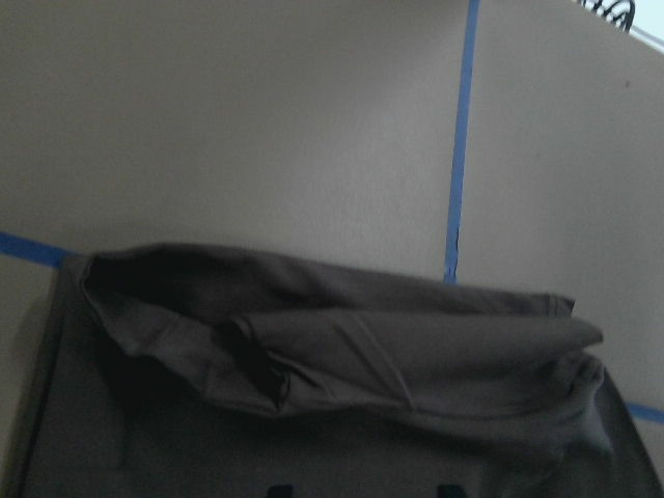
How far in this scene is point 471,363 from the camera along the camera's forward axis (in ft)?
0.880

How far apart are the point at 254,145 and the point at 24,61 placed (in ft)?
0.420

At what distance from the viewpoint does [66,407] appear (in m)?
0.212

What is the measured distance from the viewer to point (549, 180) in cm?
38.5

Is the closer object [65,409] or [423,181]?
[65,409]

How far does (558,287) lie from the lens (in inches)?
13.91

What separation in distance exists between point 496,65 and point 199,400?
34.8 centimetres

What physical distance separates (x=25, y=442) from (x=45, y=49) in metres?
0.202

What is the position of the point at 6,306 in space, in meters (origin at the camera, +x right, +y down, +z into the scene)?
(-0.148, 0.025, 0.218)

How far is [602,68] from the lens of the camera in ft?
1.521

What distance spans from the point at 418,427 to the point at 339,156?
172 millimetres

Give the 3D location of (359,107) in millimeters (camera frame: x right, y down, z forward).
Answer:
(19, -100, 333)

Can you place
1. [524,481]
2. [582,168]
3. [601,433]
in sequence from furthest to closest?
[582,168] → [601,433] → [524,481]

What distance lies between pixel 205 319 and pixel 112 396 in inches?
2.13

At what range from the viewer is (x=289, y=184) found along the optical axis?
0.962 ft

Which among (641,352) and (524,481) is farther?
(641,352)

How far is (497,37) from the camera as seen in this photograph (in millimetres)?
416

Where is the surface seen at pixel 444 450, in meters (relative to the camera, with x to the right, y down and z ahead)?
(0.063, 0.112, 0.272)

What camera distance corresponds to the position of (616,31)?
1.626 feet

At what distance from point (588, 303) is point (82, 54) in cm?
37.4

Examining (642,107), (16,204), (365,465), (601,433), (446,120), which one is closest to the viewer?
(16,204)

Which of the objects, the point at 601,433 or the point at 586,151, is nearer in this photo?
the point at 601,433

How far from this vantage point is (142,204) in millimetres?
256
